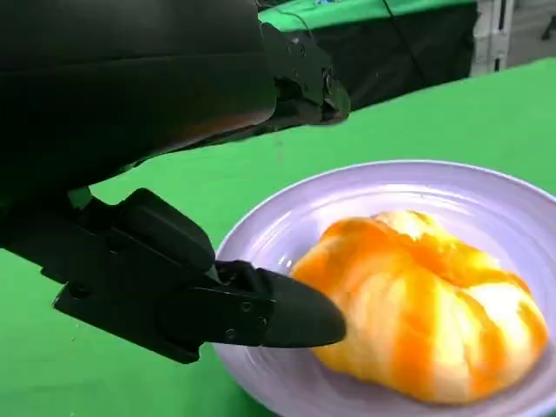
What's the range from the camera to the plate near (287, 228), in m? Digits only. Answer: 0.246
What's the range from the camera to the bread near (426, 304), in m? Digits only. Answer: 0.131
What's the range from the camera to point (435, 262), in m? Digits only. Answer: 0.155
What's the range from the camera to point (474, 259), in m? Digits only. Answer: 0.162
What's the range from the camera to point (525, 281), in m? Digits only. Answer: 0.167
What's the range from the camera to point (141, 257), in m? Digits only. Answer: 0.083
